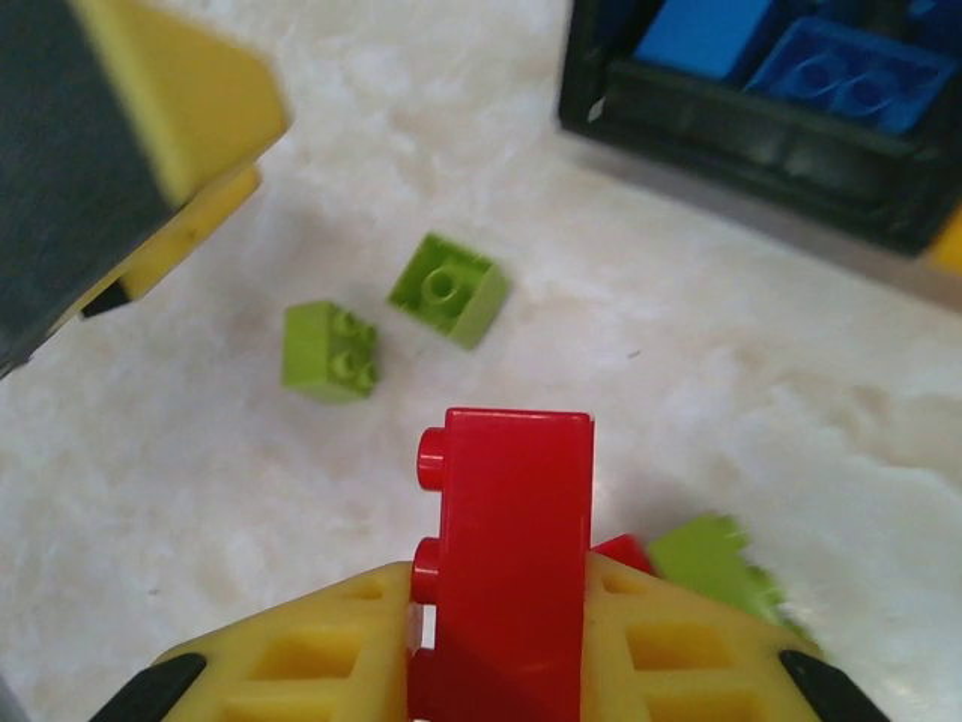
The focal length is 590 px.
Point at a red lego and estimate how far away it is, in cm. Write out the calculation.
Pixel: (502, 572)
Edge pixels: (416, 562), (584, 571)
Span in pixels = √((584 − 416)² + (571 − 562)²) = 168 px
True span ≈ 2.2 cm
Distance = focal length × true span ÷ span in pixels = 590 × 2.2 ÷ 168 = 7.7 cm
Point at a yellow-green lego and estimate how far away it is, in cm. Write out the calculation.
Pixel: (328, 345)
Edge pixels: (329, 301), (329, 402)
Span in pixels = 402 − 301 = 101 px
True span ≈ 3.9 cm
Distance = focal length × true span ÷ span in pixels = 590 × 3.9 ÷ 101 = 22.8 cm
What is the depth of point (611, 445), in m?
0.200
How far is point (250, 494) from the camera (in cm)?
24.3
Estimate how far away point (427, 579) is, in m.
0.077
